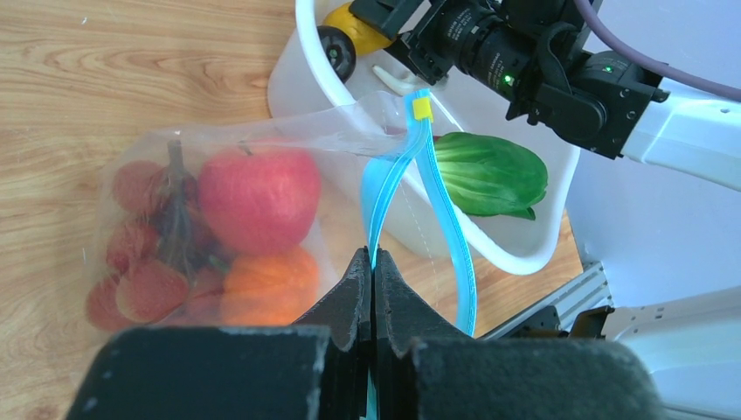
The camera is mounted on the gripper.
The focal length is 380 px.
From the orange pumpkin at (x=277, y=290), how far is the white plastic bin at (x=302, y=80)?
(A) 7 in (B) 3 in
A
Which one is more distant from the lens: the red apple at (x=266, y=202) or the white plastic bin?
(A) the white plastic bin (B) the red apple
A
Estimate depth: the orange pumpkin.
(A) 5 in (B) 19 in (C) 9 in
C
